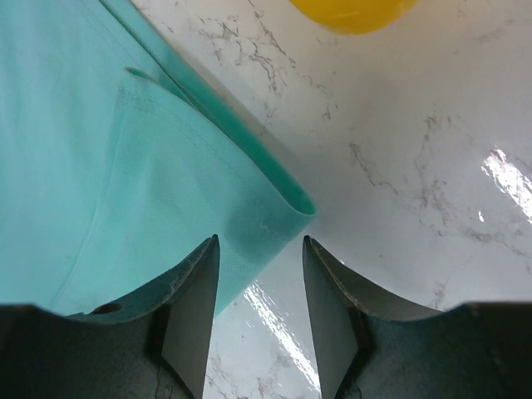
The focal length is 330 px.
In a straight line, how far is the cloth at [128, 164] from the fingertips? No need to be exact. Tell me briefly.
Looks like 10 cm.
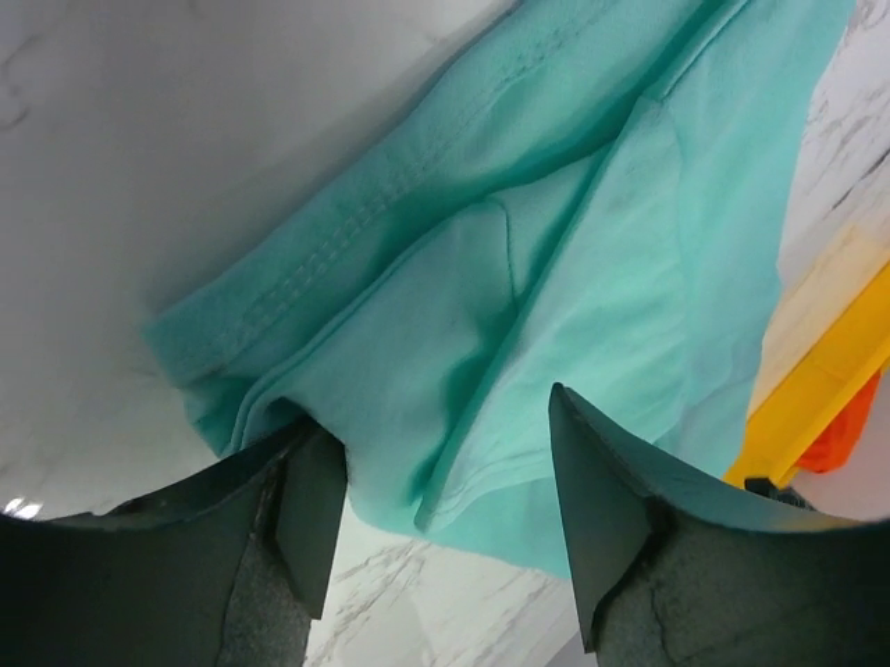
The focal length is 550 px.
In a straight line, how far is the cloth at [566, 221] from the fingertips? No need to be exact. Tell me briefly.
Looks like 6 cm.
